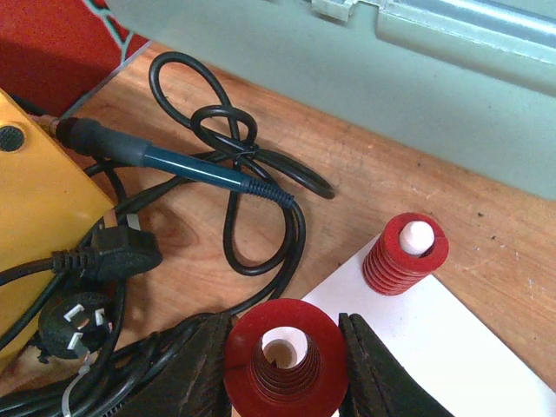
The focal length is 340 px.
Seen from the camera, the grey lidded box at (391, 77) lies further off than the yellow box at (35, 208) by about 0.038 metres.
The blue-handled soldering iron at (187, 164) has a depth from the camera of 0.205 metres.
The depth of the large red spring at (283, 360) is 0.181 metres.
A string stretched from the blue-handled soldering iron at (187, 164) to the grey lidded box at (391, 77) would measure 0.133 metres.
